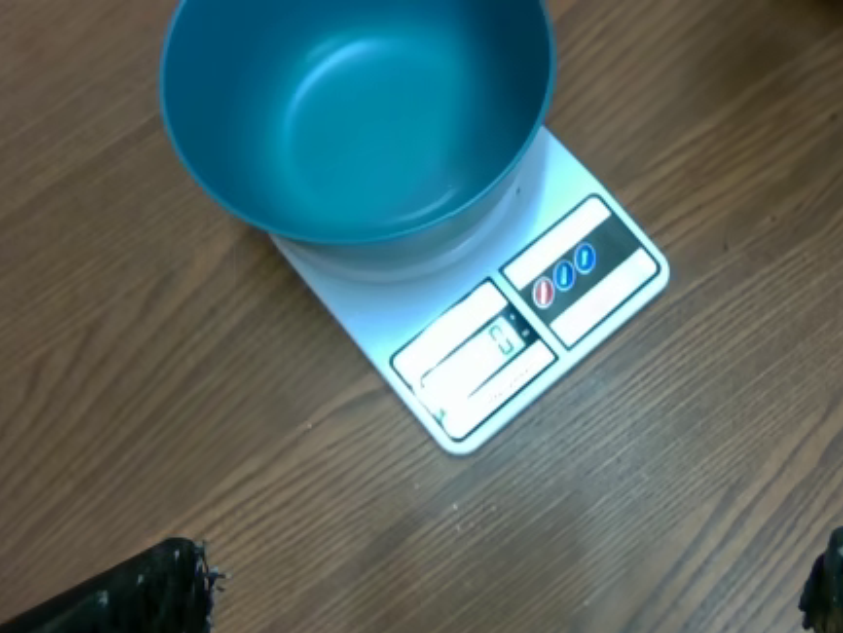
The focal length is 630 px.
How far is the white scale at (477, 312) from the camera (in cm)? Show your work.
True size ≈ 15.2 cm
Edge pixels: (365, 352), (586, 170)
Size in pixels = √((586 - 365)² + (352 - 170)²) = 286 px
Depth = focal length · true size / size in pixels = 630 · 15.2 / 286 = 33.5 cm
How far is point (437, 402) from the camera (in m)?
0.319
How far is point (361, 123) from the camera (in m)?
0.331
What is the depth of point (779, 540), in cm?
31.9
